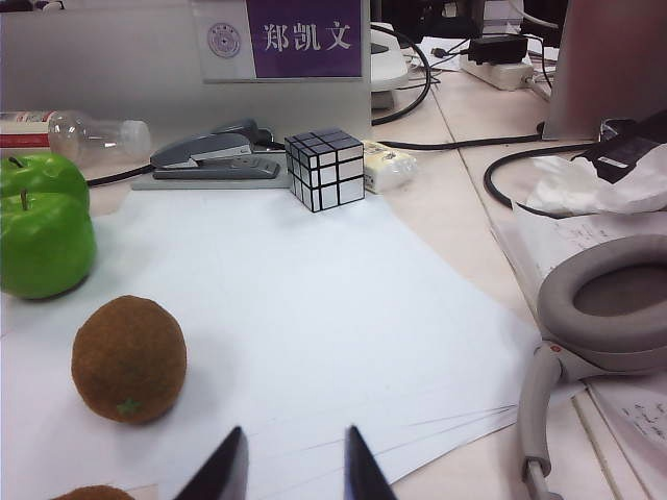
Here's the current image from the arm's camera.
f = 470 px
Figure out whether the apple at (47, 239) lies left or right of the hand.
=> left
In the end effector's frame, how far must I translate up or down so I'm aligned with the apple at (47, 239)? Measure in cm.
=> down: 8.5
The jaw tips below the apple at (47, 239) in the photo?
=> yes
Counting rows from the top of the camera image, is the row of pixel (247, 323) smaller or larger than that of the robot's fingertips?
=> smaller
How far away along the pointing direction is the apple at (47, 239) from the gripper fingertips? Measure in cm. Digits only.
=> 21.8
